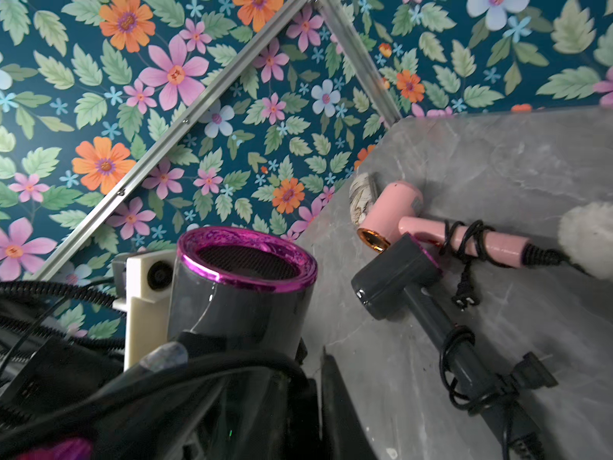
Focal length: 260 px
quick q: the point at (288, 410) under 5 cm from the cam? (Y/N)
N
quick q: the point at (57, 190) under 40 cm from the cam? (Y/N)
N
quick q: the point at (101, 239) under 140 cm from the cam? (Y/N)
Y
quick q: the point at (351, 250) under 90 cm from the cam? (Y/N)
Y
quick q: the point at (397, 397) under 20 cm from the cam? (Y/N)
N
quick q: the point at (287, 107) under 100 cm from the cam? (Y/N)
Y
